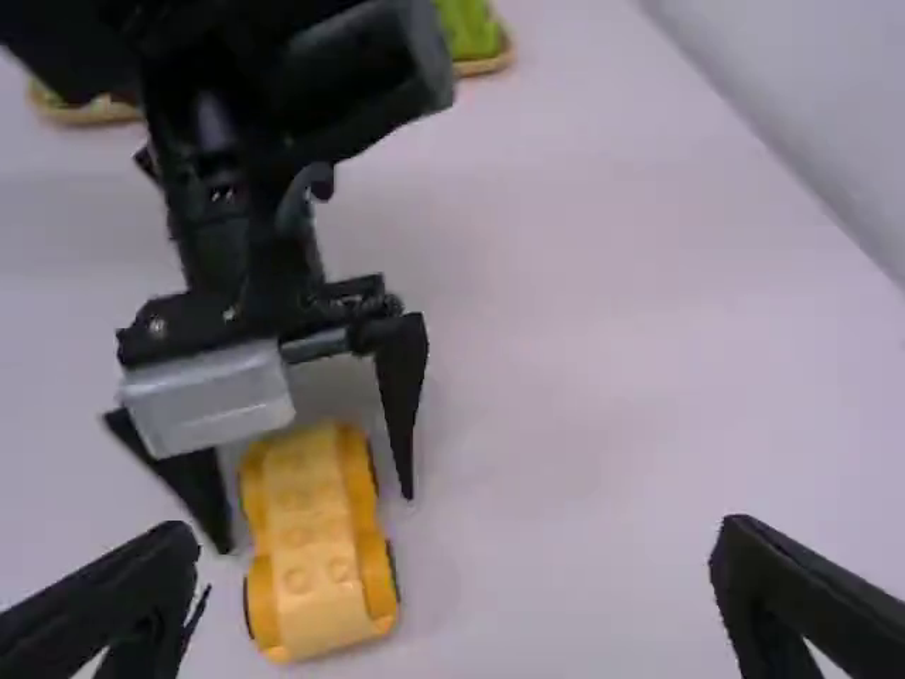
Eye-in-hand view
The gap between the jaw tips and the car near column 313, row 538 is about 141 millimeters.
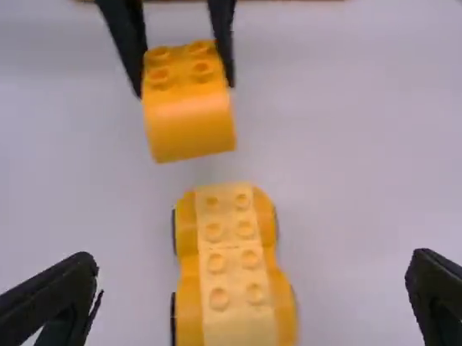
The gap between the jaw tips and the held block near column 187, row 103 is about 61 millimeters.
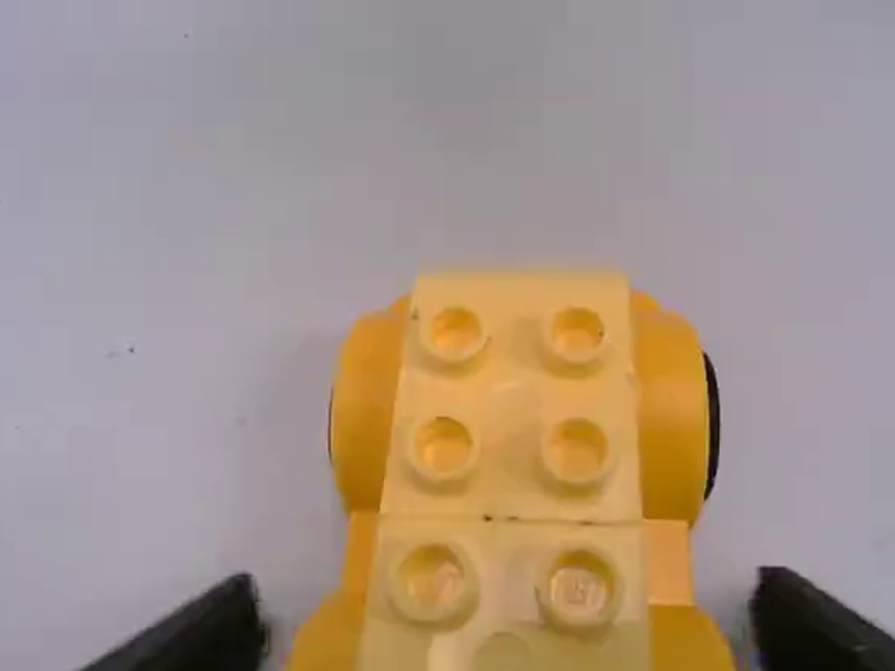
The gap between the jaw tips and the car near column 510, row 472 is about 32 millimeters.
